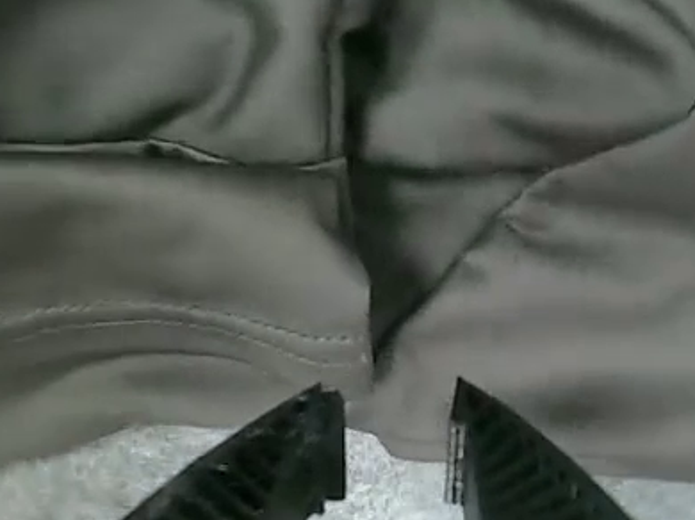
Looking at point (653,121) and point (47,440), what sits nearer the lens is point (653,121).
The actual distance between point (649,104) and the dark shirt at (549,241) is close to 33mm.
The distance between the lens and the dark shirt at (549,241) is 163mm.
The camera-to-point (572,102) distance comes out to 161mm.
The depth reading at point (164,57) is 171mm.
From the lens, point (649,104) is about 159mm away.
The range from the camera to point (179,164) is 166mm.
